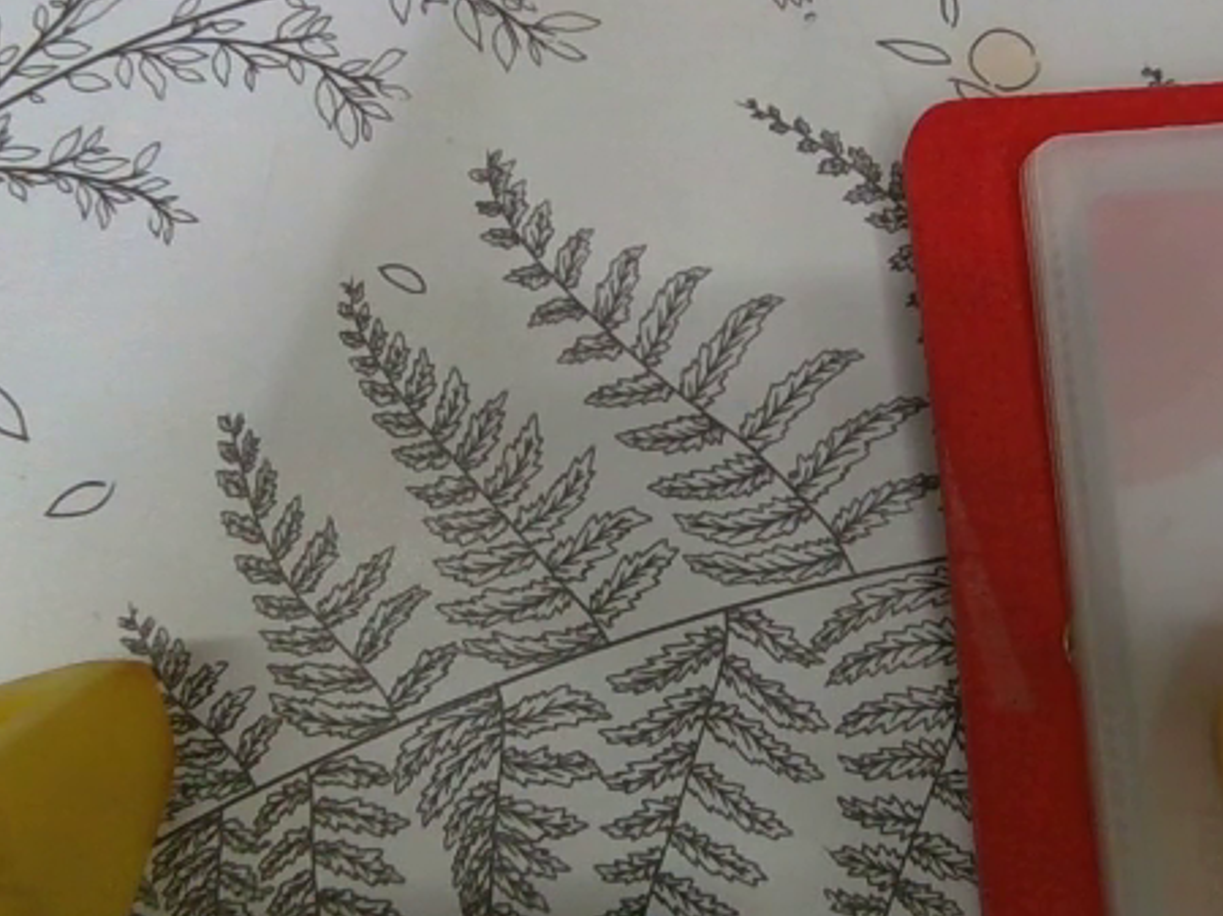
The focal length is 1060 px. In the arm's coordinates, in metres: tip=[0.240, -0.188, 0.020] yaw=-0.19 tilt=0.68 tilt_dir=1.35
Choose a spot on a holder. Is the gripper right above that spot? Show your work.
Holder: at (993, 564)
Spot straight below the gripper: (690, 693)
Error right in the image ≈ 0.029 m
Error up in the image ≈ 0.012 m
Image right, in the arm's axes = (cos(yaw), sin(yaw)) = (cos(-0.19), sin(-0.19)) = (0.982, -0.189)
Image up, in the arm's axes = (-sin(yaw), cos(yaw)) = (0.189, 0.982)
Move = error right · image right + error up · image up = 0.029 · (0.982, -0.189) + 0.012 · (0.189, 0.982) = (0.031, 0.006) m
Target = tip + move = (0.240, -0.188) + (0.031, 0.006) = (0.271, -0.182) m
Length of the move = √(0.031² + 0.006²) = 0.032 m
Lined up (within 0.02 m)? 0.032 ≥ 0.02, so no
